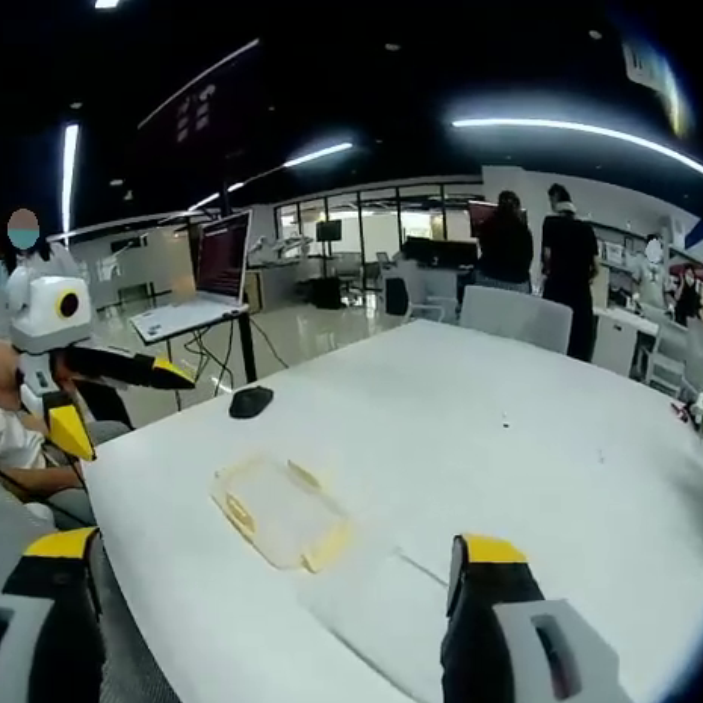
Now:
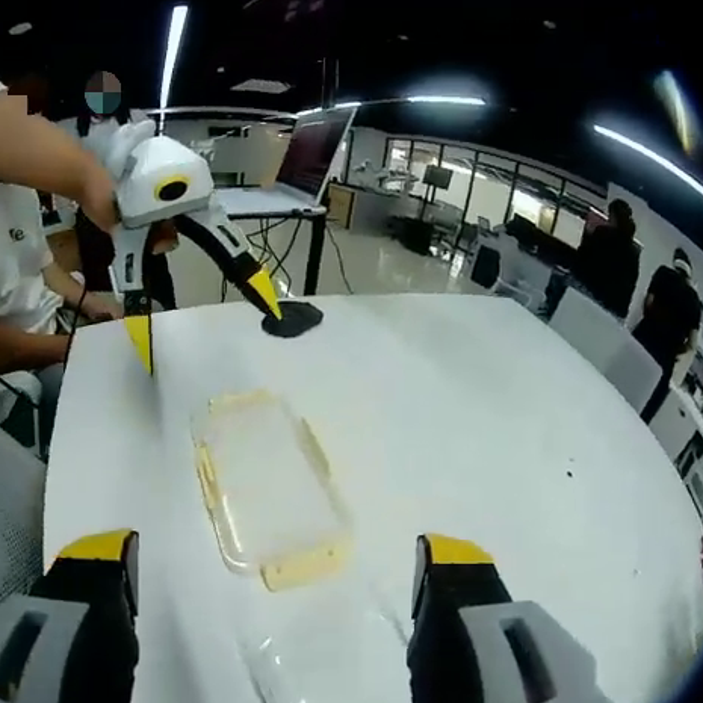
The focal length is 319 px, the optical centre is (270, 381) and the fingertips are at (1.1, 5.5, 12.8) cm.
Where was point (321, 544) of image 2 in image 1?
[334, 532]
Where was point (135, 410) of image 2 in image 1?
[155, 501]
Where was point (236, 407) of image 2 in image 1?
[237, 470]
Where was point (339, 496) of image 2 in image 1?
[333, 500]
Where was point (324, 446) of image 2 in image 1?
[310, 471]
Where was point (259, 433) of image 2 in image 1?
[259, 480]
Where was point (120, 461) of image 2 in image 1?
[166, 535]
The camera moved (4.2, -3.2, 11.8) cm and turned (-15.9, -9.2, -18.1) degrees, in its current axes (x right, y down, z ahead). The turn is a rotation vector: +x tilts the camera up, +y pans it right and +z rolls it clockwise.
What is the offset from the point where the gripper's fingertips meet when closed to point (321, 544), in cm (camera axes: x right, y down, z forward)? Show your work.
In image 1: (334, 532)
Lens distortion: large, but it has little effect on this depth
Without the rotation = (334, 532) rotated by (15.9, 9.2, 18.1) degrees = (346, 457)
Parallax in y = 457 - 544 = -87 px
Pixels from centre = 457 - 381 = 76 px
Depth = (focal length * move down - pixels from centre * move ahead) / parallax = (319 * (-3.2) - 76 * 11.8) / (-87) = (-1020.8 - 896.8) / (-87) = -1917.6 / (-87) = 22.0 cm
Right of the camera: about 3.9 cm
Down from the camera: about 12.5 cm
Offset = (right, down, depth) - fingertips = (3.9, 12.5, 22.0) - (1.1, 5.5, 12.8) = (2.8, 7.0, 9.2) cm
Between the fingers? no
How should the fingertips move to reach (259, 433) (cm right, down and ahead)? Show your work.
In image 1: (259, 480)
Lens distortion: too large to triangulate
Depth by eye: about 31.7 cm
Right of the camera = (x - centre x) * depth / focal length = (259 - 270) * 31.7 / 319 = -1.1 cm
Down from the camera = (y - centre y) * depth / focal length = (433 - 381) * 31.7 / 319 = 5.2 cm
Offset = (right, down, depth) - fingertips = (-1.1, 5.2, 31.7) - (1.1, 5.5, 12.8) = (-2.2, -0.3, 18.9) cm
Between the fingers? no
